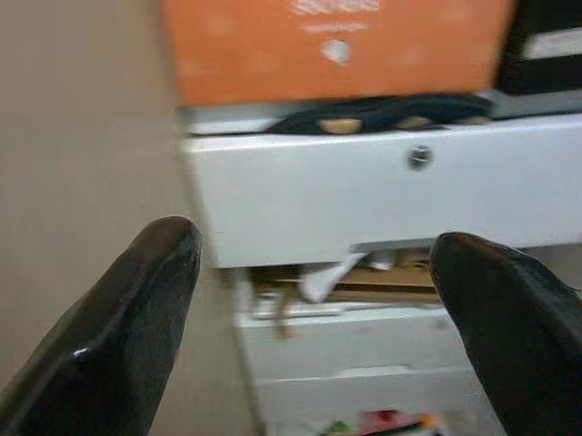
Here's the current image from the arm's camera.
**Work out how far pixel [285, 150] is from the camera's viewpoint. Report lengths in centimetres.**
It's about 33.9 centimetres away.

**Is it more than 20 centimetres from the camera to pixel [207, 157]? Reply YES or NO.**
YES

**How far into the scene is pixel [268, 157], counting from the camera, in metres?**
That's 0.342 metres.

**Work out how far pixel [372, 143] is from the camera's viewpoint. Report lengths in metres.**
About 0.338 metres from the camera.

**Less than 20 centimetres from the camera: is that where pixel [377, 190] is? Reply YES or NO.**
NO

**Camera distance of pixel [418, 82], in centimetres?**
About 32.6 centimetres.

